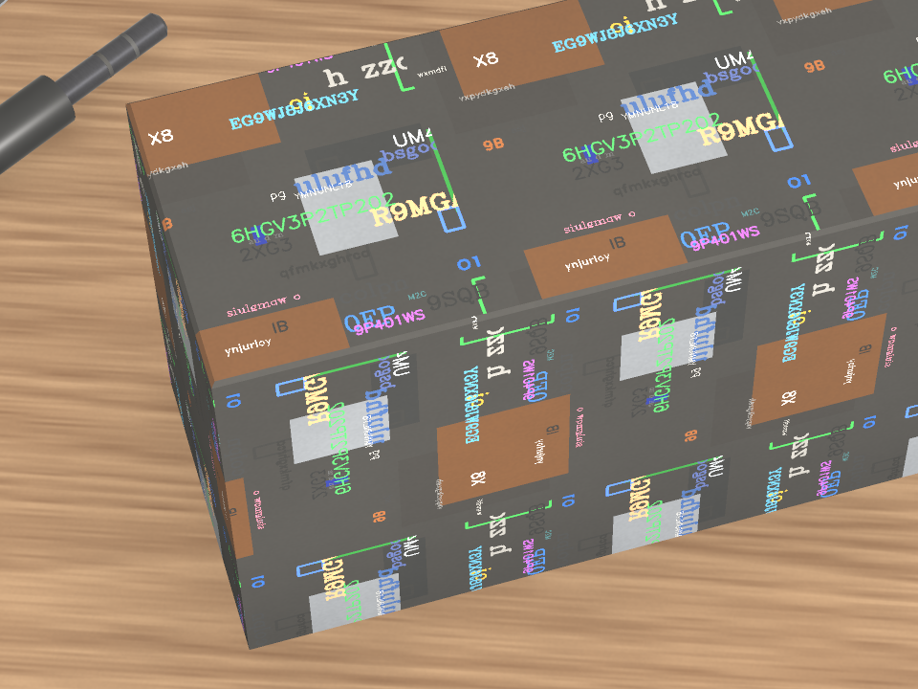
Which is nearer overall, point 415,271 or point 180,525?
point 415,271

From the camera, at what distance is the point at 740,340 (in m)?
0.570

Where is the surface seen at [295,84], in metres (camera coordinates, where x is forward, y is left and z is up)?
(0.571, 0.030, 0.047)

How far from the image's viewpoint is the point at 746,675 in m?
0.604

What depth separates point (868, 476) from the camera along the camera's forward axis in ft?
2.047

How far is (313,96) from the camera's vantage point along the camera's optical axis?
1.868ft

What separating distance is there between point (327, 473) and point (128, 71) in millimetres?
159

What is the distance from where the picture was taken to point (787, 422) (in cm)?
59.8

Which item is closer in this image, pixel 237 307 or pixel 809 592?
pixel 237 307

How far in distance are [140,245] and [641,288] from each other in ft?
0.506

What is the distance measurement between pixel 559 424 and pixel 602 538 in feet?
0.149

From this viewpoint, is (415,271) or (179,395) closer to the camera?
(415,271)

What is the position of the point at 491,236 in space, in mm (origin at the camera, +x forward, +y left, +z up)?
(551, -6, 19)

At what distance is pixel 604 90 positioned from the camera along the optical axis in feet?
1.867

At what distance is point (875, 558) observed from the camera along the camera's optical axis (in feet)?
2.029

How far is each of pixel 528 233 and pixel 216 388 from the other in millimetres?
62

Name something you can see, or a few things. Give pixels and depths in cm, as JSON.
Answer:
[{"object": "plug", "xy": [58, 98], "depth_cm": 67.4}]

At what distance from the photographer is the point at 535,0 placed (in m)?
0.702
